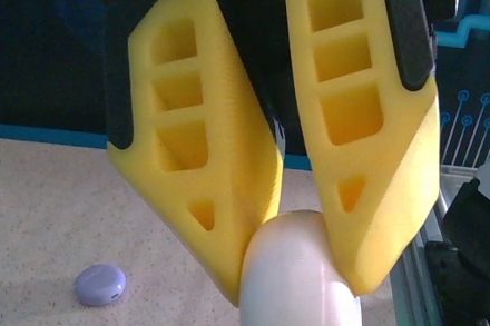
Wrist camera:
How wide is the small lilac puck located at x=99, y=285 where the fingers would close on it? Approximately 49 mm.
